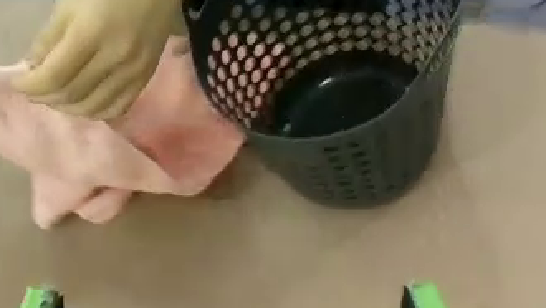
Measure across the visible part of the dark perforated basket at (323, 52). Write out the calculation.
True size ≈ 23.6 cm
Opposite edges: (193, 44), (444, 89)
Size in the image = √((444 - 193)² + (89 - 44)²) = 255 px
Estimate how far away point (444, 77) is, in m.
0.485
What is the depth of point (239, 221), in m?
0.683
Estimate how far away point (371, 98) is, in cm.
70.0
